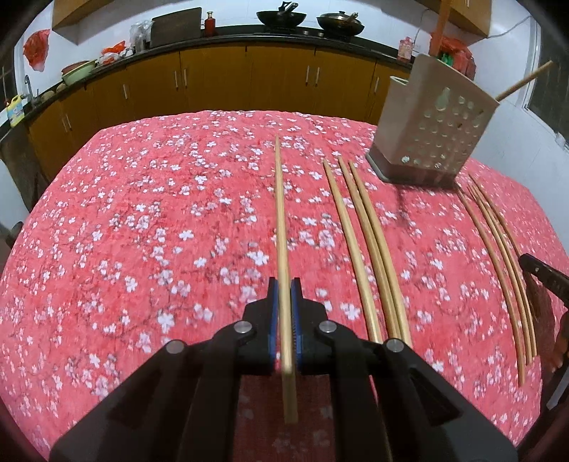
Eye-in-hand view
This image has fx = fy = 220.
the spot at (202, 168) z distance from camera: 201 millimetres
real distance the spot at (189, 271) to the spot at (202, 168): 115 millimetres
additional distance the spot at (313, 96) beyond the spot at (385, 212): 939 millimetres
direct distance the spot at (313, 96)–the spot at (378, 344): 1364 millimetres
